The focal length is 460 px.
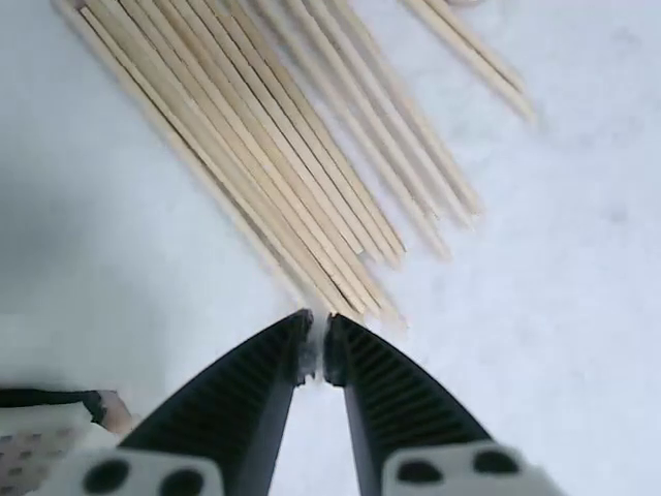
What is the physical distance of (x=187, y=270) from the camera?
0.215m

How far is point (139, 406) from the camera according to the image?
0.734 ft

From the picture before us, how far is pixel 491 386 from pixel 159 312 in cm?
18.2

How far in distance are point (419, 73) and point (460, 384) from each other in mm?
165

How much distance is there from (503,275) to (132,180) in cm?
18.8

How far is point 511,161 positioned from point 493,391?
0.128 meters

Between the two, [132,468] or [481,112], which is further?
[481,112]

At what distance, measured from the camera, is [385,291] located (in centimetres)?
23.6

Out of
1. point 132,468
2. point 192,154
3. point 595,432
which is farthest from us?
point 595,432

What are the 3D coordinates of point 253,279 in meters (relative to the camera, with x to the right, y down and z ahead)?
(-0.041, 0.015, 0.222)

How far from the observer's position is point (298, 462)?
0.814 ft

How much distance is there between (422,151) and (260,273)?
3.82 inches

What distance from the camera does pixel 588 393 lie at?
0.276 meters

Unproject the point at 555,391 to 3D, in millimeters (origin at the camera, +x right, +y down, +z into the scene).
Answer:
(125, 83, 272)

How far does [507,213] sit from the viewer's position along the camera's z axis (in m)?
0.241

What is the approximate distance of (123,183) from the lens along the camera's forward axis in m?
0.204

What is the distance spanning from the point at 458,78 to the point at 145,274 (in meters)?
0.171

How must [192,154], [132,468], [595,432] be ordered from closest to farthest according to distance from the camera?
[132,468]
[192,154]
[595,432]

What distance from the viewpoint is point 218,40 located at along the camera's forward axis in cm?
19.8

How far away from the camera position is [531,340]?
0.261 meters

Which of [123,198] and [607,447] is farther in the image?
[607,447]

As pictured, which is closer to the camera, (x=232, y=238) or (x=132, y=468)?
(x=132, y=468)

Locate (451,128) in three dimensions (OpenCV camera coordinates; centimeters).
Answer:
(5.4, -5.8, 22.5)
